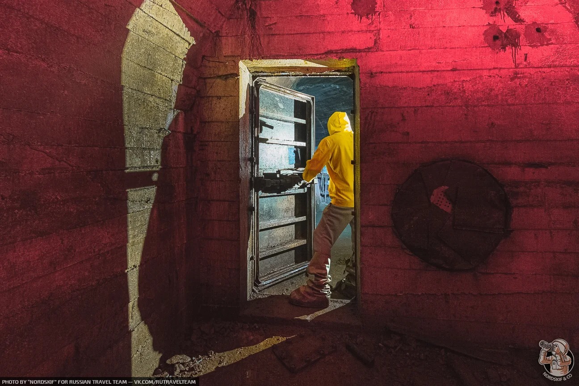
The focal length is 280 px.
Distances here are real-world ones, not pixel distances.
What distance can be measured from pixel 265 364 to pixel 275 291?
1167mm

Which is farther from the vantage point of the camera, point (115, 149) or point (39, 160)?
point (115, 149)

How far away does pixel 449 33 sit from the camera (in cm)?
254

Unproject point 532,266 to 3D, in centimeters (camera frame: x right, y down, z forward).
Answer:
(215, 65, 247)

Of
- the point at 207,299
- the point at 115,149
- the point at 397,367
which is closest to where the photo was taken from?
the point at 115,149

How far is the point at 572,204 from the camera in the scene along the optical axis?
241cm

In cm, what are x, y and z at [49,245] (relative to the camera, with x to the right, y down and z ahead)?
(-127, 28, 148)

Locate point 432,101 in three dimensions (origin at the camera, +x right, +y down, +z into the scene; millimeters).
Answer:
(1305, -837, 2551)

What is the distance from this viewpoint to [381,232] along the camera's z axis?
2662 mm

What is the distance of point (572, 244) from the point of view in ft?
7.95

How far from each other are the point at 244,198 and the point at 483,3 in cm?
287

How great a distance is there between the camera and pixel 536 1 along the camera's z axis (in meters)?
2.46

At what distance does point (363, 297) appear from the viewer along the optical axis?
2.72 meters

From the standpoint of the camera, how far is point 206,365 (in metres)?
2.42

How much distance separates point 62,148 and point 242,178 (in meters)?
1.60

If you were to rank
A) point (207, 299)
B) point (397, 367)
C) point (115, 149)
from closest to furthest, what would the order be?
point (115, 149) → point (397, 367) → point (207, 299)

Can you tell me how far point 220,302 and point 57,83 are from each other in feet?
7.75

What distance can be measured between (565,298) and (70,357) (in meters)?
3.76

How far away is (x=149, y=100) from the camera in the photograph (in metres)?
2.21

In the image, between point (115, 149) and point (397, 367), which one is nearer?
point (115, 149)

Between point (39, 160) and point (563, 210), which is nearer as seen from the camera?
point (39, 160)

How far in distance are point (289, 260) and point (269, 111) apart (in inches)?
85.4

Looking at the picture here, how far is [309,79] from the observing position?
25.5 feet
